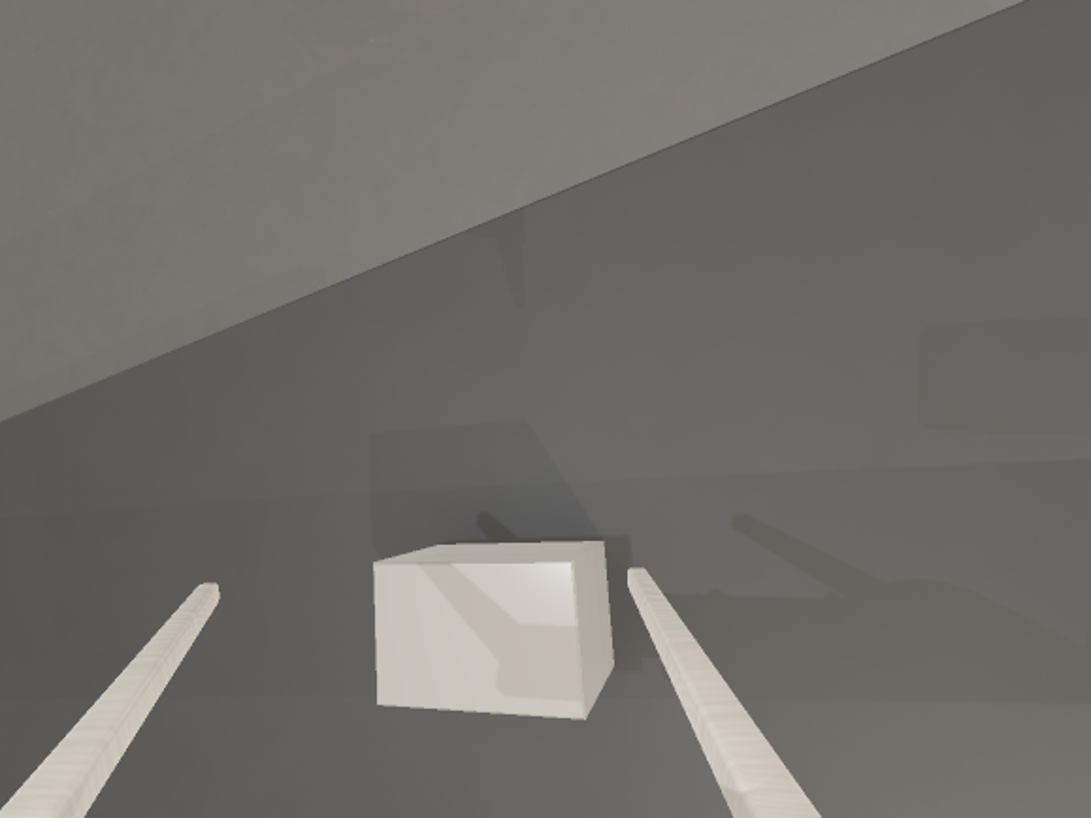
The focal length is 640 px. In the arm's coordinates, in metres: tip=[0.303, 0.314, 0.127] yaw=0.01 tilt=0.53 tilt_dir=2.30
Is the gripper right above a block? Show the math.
Block: at (494, 628)
Going straight down, the gripper lands at: (555, 533)
Error right in the image ~ -0.007 m
Error up in the image ~ -0.025 m
Image right, in the arm's axes = (cos(yaw), sin(yaw)) = (cos(0.01), sin(0.01)) = (1.000, 0.010)
Image up, in the arm's axes = (-sin(yaw), cos(yaw)) = (-0.010, 1.000)
Move = error right * image right + error up * image up = -0.007 * (1.000, 0.010) + (-0.025) * (-0.010, 1.000) = (-0.007, -0.025) m
New position = tip + move = (0.303, 0.314) + (-0.007, -0.025) = (0.296, 0.289) m
Distance to move = sqrt((-0.007)**2 + (-0.025)**2) = 0.026 m
Lined up (within 0.02 m)? 0.026 >= 0.02, so no
